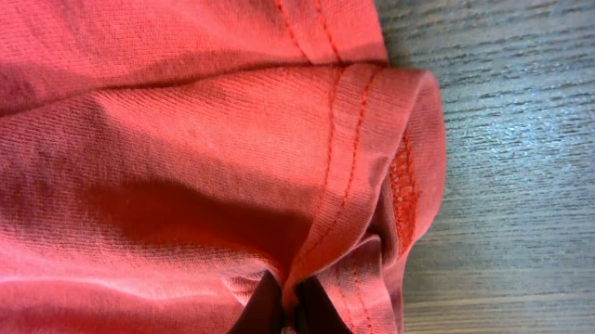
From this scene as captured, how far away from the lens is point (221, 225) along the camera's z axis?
0.09 m

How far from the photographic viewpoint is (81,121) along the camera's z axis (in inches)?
3.10

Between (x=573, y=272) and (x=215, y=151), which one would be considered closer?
(x=215, y=151)

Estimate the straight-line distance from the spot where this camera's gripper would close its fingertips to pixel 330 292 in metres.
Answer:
0.02

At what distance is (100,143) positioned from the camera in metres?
0.08

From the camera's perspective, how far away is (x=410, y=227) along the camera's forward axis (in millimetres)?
90

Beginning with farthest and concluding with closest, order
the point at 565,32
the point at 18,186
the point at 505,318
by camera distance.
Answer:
1. the point at 505,318
2. the point at 18,186
3. the point at 565,32

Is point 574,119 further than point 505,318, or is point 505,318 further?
point 505,318

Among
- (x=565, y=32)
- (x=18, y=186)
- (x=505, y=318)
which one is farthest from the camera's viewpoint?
(x=505, y=318)

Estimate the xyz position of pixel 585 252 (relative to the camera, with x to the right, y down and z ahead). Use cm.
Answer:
(9.8, 2.9, 10.1)

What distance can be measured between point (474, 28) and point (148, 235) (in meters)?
0.10

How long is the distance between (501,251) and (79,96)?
13.8 centimetres

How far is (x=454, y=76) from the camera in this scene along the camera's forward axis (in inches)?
2.71

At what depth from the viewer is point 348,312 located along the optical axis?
10.8 centimetres

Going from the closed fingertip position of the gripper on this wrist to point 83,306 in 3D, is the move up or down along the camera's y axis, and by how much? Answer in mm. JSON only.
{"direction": "down", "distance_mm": 26}

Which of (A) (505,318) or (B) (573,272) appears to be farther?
(A) (505,318)

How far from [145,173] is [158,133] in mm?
15

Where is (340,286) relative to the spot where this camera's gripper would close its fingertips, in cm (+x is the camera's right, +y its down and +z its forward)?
(1.6, 0.6, 0.7)

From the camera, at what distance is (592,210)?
8.9 centimetres

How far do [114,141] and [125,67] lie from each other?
0.02 metres

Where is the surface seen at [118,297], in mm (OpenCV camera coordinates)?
(-73, 55, 125)

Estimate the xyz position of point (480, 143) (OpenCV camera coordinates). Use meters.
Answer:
(0.049, -0.006, 0.078)

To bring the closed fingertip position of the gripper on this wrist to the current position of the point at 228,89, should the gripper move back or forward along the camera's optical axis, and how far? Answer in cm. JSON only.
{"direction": "back", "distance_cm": 2.3}

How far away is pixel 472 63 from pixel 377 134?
0.03 m

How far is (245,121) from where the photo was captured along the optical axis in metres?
0.07

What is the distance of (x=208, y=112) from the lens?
0.244 feet

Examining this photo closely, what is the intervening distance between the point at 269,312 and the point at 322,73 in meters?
0.05
